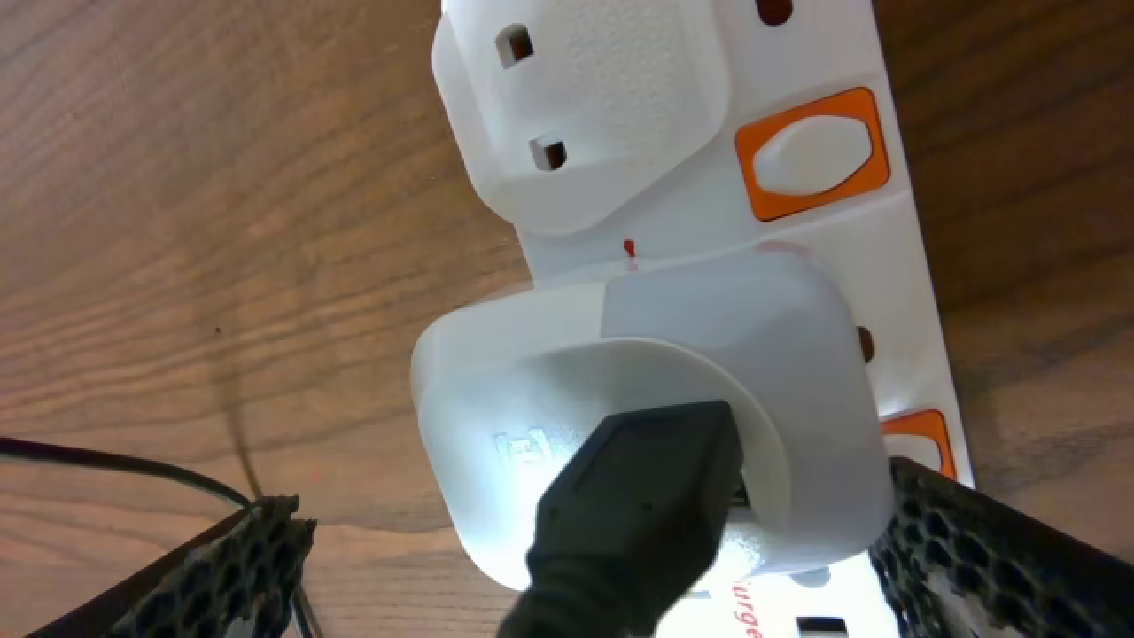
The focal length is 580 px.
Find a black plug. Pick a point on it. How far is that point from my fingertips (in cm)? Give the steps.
Where the fingertips would meet: at (560, 527), depth: about 9.5 cm
Black plug: at (631, 514), depth: about 4.8 cm
Ahead = object depth - fingertip depth = 4.8 - 9.5 = -4.7 cm
Right of the fingertips: about 0.6 cm
Down from the fingertips: about -1.8 cm
Total distance = sqrt(ahead^2 + right^2 + down^2) = sqrt((-4.7)^2 + 0.6^2 + (-1.8)^2) = 5.1 cm
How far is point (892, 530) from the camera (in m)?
0.079
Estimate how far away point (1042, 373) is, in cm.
10.6
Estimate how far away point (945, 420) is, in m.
0.097
